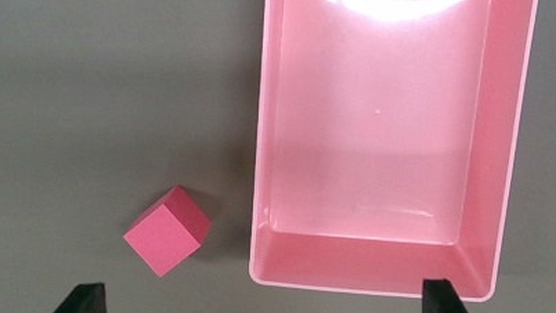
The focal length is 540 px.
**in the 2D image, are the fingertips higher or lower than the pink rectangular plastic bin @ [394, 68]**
Lower

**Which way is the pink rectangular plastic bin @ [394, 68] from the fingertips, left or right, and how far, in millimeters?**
Right 117 mm

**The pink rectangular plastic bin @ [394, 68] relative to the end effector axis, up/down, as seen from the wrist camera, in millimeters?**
Up 40 mm

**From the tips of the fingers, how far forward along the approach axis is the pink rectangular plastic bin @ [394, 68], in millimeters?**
422 mm

